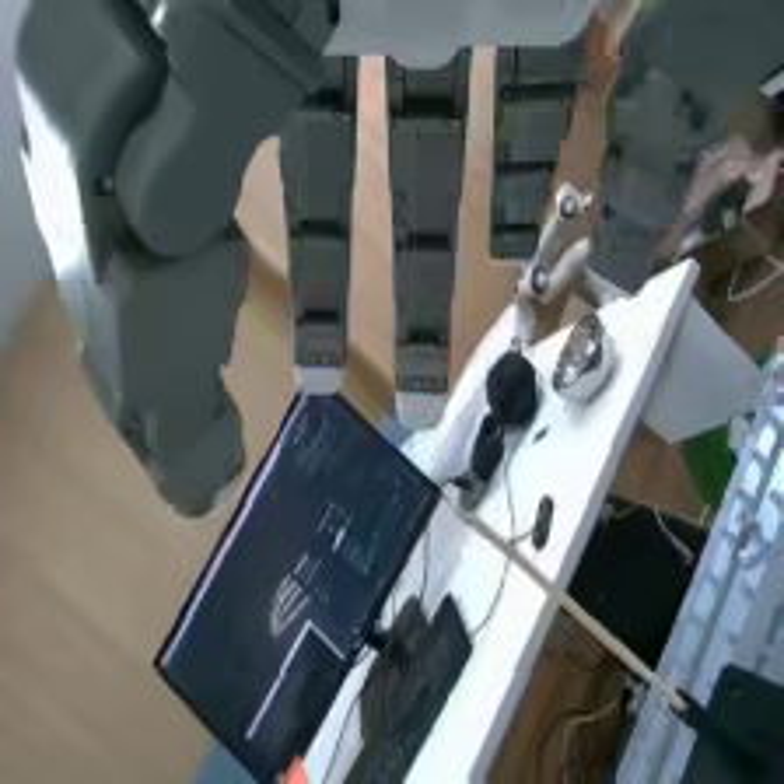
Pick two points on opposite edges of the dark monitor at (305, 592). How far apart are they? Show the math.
True size ≈ 33.1 cm
Opposite edges: (219, 547), (374, 629)
Size in the image = √((374 − 219)² + (629 − 547)²) = 175 px
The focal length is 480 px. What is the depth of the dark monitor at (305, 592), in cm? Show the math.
Depth = focal length × true size / size in the image = 480 × 33.1 / 175 = 90.8 cm
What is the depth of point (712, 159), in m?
1.99
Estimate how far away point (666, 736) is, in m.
0.31
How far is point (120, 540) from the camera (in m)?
2.51
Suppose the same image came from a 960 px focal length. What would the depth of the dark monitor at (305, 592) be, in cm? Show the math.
Depth = focal length × true size / size in the image = 960 × 33.1 / 175 = 181.6 cm
